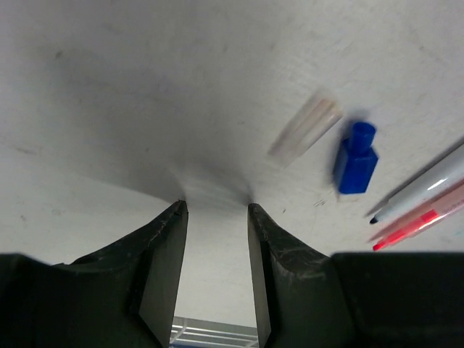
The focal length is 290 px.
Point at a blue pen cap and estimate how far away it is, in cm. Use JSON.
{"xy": [355, 157], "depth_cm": 11.4}
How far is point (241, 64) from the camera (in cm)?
9.8
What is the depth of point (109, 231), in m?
0.172
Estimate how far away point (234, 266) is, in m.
0.206
